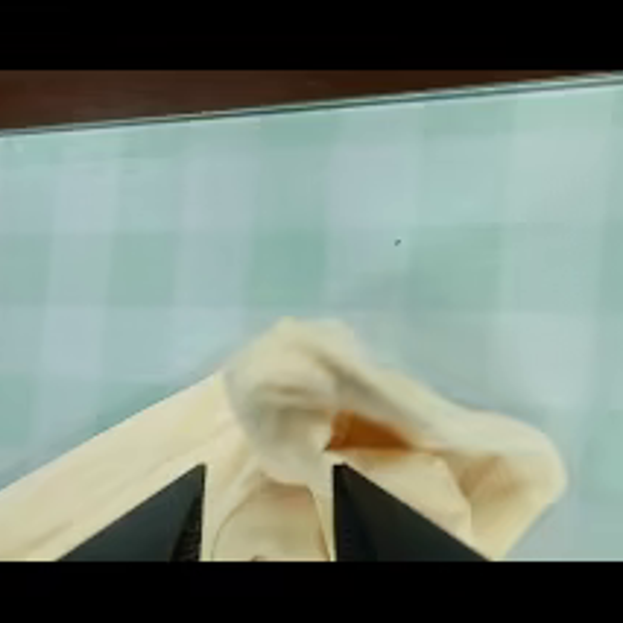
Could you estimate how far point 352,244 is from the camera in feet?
1.071

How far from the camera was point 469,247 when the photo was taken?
1.021 ft

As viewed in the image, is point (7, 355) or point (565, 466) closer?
point (565, 466)

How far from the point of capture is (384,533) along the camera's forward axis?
144 mm

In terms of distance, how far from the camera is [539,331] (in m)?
0.298

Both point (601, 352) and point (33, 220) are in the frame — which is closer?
point (601, 352)

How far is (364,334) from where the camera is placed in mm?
317

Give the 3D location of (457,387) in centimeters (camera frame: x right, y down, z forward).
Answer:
(6.5, 3.4, 30.3)

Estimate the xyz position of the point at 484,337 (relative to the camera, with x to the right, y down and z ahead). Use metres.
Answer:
(0.076, 0.012, 0.304)

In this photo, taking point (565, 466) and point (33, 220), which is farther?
point (33, 220)

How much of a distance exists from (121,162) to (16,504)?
7.71 inches

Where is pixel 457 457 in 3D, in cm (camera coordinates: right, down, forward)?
(6.3, 6.3, 29.1)

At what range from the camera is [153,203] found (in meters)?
0.360

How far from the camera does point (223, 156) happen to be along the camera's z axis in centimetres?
35.2

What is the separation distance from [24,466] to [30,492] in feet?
0.055

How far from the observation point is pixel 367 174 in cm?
32.9

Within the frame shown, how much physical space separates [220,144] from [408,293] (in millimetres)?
127

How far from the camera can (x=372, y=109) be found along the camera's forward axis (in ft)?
1.096

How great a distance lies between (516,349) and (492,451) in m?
0.046

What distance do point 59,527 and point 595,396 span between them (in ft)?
0.874

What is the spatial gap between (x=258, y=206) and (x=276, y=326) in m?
0.063
